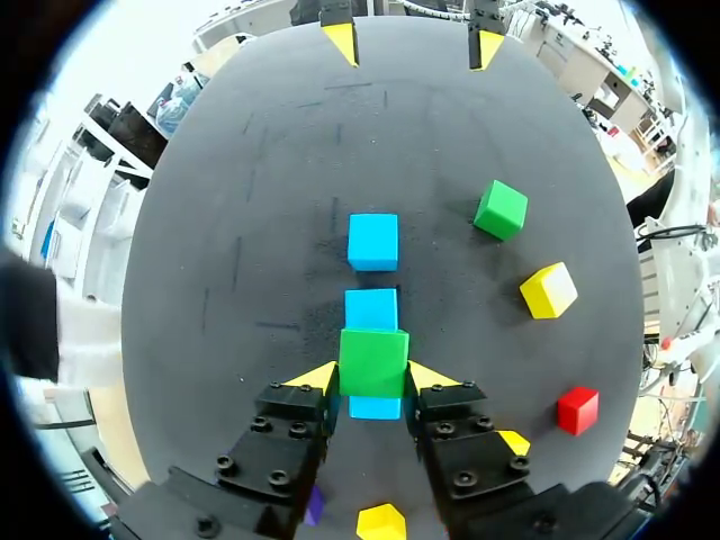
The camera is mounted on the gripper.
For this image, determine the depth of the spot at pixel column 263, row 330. 0.164 m
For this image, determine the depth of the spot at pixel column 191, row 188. 0.200 m
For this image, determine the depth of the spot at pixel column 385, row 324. 0.132 m
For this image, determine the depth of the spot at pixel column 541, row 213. 0.171 m
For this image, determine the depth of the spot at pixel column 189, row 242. 0.185 m
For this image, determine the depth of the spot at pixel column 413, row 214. 0.176 m
